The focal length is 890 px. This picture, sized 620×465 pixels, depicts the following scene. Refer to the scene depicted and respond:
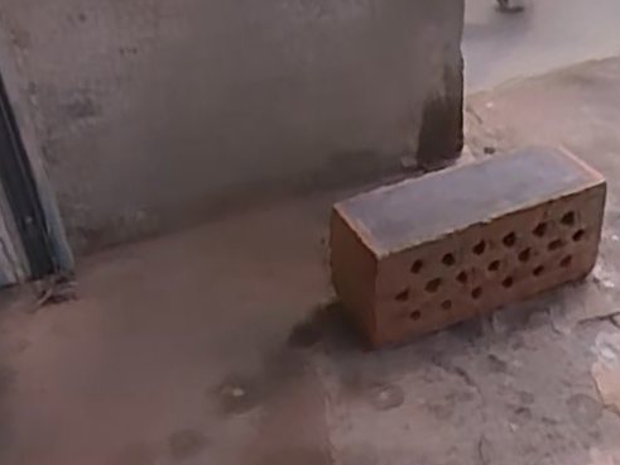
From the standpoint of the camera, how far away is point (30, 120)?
2.571 feet

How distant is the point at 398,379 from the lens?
2.346 ft

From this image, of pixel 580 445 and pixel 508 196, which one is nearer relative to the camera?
pixel 580 445

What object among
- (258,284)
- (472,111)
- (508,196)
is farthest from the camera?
(472,111)

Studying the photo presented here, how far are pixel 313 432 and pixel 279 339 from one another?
4.11 inches

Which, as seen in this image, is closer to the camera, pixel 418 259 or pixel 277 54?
pixel 418 259

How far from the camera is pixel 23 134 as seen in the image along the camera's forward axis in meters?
0.79

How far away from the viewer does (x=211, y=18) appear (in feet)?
2.61

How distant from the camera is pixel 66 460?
2.241 ft

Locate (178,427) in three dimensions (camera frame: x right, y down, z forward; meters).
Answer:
(-0.101, 0.150, 0.695)

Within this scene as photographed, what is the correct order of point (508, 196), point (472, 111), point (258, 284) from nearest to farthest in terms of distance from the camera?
point (508, 196) → point (258, 284) → point (472, 111)

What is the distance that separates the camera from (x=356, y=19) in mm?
876

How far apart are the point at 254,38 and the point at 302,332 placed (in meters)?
0.27

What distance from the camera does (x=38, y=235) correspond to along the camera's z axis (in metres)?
0.83

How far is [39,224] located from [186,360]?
0.20m

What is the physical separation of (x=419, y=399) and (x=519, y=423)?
0.08 meters

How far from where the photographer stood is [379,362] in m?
0.73

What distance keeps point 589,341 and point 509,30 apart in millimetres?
1122

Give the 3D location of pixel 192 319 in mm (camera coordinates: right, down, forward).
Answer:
(-102, 75, 786)

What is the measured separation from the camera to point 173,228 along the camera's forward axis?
0.87 meters

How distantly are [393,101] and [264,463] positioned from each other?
0.40 meters

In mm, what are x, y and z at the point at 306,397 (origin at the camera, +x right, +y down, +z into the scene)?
(-3, 130, 709)

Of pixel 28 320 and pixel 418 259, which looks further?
pixel 28 320
